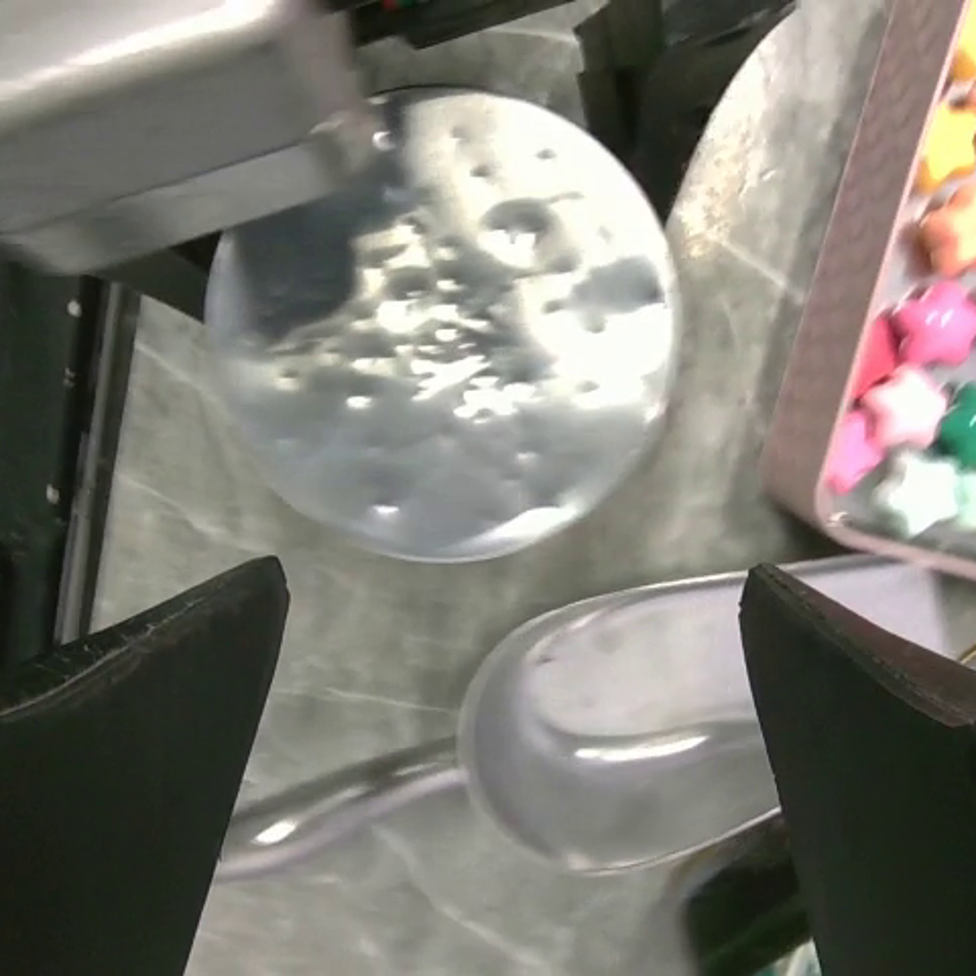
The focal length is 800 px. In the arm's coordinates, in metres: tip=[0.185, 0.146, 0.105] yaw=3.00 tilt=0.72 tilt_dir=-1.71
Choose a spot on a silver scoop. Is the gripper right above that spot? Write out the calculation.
Silver scoop: at (641, 712)
Going straight down, the gripper lands at: (521, 497)
Error right in the picture ≈ 0.038 m
Error up in the picture ≈ -0.070 m
Picture right, in the arm's axes = (cos(yaw), sin(yaw)) = (cos(3.00), sin(3.00)) = (-0.990, 0.141)
Picture up, in the arm's axes = (-sin(yaw), cos(yaw)) = (-0.141, -0.990)
Move = error right * picture right + error up * picture up = 0.038 * (-0.990, 0.141) + (-0.070) * (-0.141, -0.990) = (-0.028, 0.075) m
New position = tip + move = (0.185, 0.146) + (-0.028, 0.075) = (0.157, 0.221) m
Length of the move = sqrt((-0.028)^2 + 0.075^2) = 0.080 m
Lined up (within 0.02 m)? 0.080 >= 0.02, so no
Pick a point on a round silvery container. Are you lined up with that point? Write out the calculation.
Round silvery container: at (438, 326)
Going straight down, the gripper lands at: (521, 497)
Error right in the picture ≈ -0.012 m
Error up in the picture ≈ 0.047 m
Picture right, in the arm's axes = (cos(yaw), sin(yaw)) = (cos(3.00), sin(3.00)) = (-0.990, 0.141)
Picture up, in the arm's axes = (-sin(yaw), cos(yaw)) = (-0.141, -0.990)
Move = error right * picture right + error up * picture up = -0.012 * (-0.990, 0.141) + 0.047 * (-0.141, -0.990) = (0.005, -0.048) m
New position = tip + move = (0.185, 0.146) + (0.005, -0.048) = (0.190, 0.098) m
Length of the move = sqrt(0.005^2 + (-0.048)^2) = 0.048 m
Lined up (within 0.02 m)? 0.048 >= 0.02, so no
